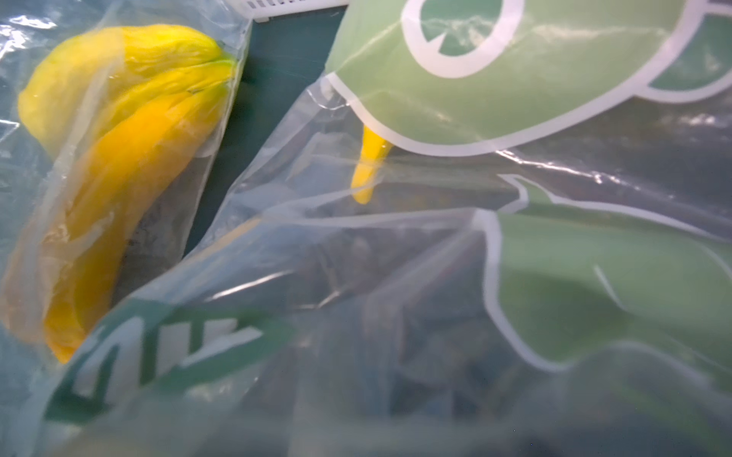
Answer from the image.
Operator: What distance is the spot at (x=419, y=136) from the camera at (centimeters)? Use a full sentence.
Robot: The depth of the spot at (x=419, y=136) is 11.6 cm.
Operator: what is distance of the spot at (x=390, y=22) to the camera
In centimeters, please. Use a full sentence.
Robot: The camera sees the spot at (x=390, y=22) at a depth of 10.5 cm.
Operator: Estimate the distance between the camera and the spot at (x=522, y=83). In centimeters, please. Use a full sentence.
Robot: The depth of the spot at (x=522, y=83) is 9.0 cm.
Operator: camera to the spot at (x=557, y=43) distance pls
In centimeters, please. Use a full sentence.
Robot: The distance between the lens and the spot at (x=557, y=43) is 8.3 cm.
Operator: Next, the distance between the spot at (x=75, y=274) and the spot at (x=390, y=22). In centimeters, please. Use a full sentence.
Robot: In the real scene, the spot at (x=75, y=274) and the spot at (x=390, y=22) are separated by 21.7 cm, point to point.
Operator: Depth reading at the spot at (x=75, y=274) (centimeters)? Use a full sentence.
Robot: The spot at (x=75, y=274) sits 15.3 cm from the camera.
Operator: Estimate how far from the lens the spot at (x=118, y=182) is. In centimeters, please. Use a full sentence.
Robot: The depth of the spot at (x=118, y=182) is 16.4 cm.
